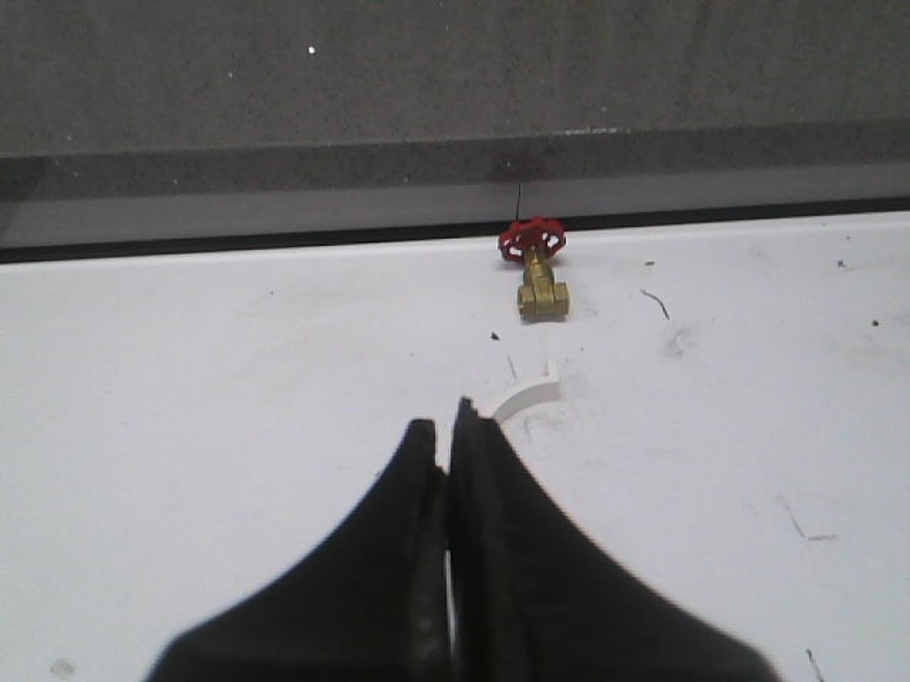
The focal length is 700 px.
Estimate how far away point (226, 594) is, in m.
0.36
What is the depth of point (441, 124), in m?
0.52
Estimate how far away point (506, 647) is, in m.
0.07
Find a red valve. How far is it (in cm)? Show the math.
Location: (545, 233)
Edge pixels: (500, 244), (563, 233)
Size in pixels = √((563 - 500)² + (244 - 233)²) = 64 px
Actual size ≈ 4.8 cm
Depth = focal length × actual size / size in pixels = 700 × 4.8 / 64 = 52.5 cm
